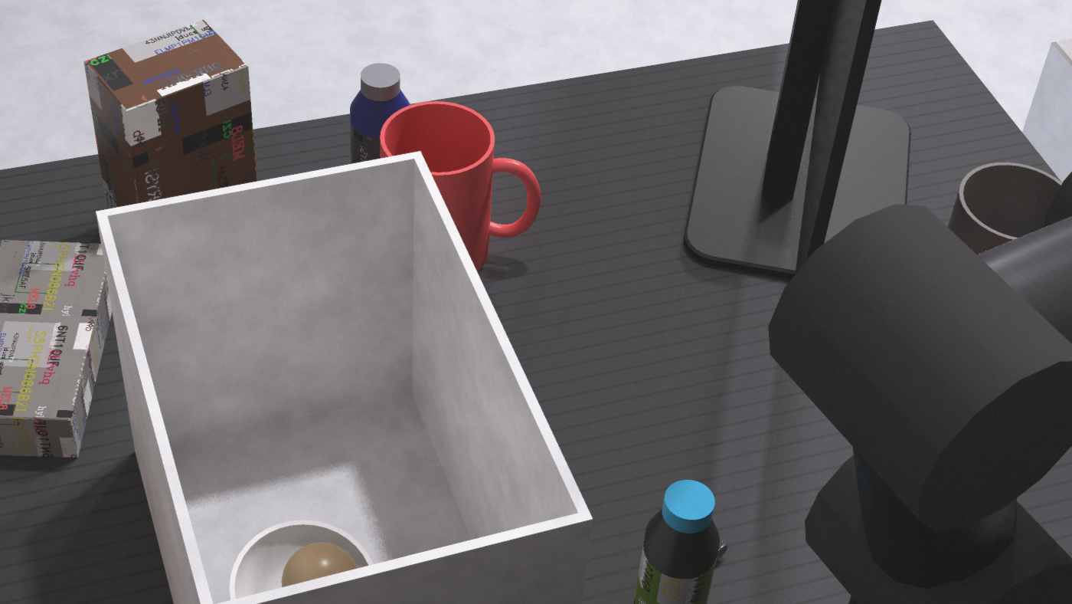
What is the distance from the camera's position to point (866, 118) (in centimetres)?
147.6

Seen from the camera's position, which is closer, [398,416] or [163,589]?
[163,589]

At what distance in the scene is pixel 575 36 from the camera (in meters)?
3.07

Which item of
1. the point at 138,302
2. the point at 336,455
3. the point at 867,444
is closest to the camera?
the point at 867,444

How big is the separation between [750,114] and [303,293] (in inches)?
19.50

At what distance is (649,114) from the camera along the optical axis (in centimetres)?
147.9

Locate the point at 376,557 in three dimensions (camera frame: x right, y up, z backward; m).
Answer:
(-0.103, -0.166, -1.138)

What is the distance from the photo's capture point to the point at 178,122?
1.24m

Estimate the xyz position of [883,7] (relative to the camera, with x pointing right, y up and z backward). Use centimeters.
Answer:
(63.1, 53.5, -318.9)

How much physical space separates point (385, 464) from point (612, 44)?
196.8 centimetres

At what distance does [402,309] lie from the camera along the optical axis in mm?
1177

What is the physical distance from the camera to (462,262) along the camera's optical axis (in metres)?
1.02

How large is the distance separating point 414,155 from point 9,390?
325 mm

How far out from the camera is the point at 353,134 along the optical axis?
1.35 metres

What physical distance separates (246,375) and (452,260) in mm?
204

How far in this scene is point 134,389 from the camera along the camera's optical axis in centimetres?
103.2

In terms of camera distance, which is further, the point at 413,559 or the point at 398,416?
the point at 398,416
